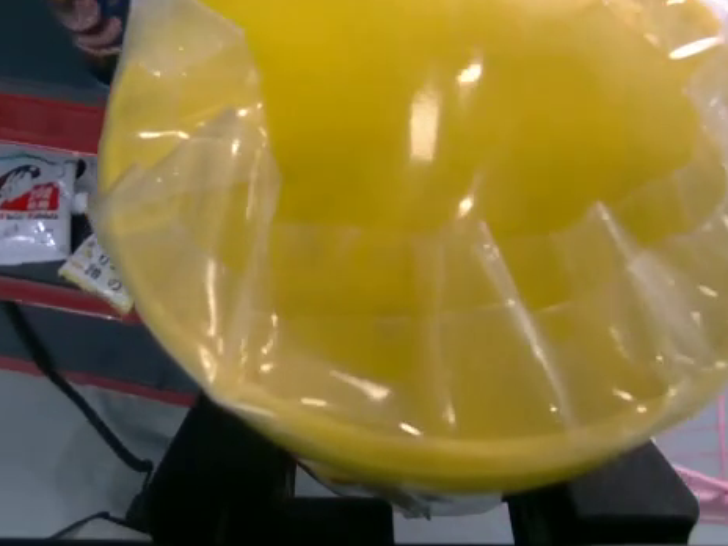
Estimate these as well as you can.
The real-world distance between the surface at 21,410 and the surface at 65,385 is approximately 12 centimetres.
The surface at 40,436 appears at a camera distance of 110 centimetres.
In camera coordinates, the surface at 19,342 has a depth of 110 centimetres.
The surface at 25,360 sits 109 centimetres from the camera.
The z-distance from the camera to the surface at 21,410 is 111 centimetres.
The Euclidean distance from the surface at 25,360 to the surface at 145,411 measures 28 centimetres.
Straight-line distance, the surface at 19,342 to the surface at 151,411: 33 centimetres.
